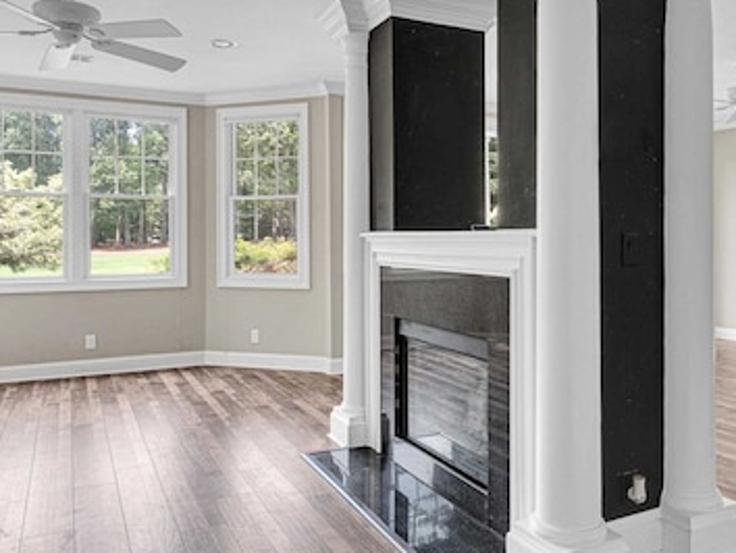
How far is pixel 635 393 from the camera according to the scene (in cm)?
277

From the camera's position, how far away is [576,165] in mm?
2430

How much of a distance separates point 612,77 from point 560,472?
155cm

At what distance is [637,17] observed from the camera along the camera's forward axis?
8.87 feet

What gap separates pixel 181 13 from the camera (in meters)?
4.50

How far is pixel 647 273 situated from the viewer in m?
2.76

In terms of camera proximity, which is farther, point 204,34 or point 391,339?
point 204,34

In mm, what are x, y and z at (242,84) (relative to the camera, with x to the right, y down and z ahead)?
(-1201, -1863, 6628)

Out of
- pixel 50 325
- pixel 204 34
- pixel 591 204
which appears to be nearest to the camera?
pixel 591 204

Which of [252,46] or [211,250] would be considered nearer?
[252,46]

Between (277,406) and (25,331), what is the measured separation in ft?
8.91

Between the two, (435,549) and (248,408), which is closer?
(435,549)

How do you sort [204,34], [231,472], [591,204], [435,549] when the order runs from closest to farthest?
[591,204] → [435,549] → [231,472] → [204,34]

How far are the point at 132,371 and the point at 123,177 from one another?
1.90m

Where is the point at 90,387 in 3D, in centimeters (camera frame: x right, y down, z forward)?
(-244, 97, 626)

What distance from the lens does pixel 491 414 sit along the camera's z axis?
3.11 m

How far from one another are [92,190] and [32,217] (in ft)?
1.89

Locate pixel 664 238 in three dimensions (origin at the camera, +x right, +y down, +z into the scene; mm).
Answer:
(1235, -162, 2774)

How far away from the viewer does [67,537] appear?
321 centimetres

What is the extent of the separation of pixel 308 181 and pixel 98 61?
2126 millimetres

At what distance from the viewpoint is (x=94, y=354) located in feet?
22.5

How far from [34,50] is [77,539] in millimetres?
3928

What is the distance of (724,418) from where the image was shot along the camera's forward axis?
4.86 meters
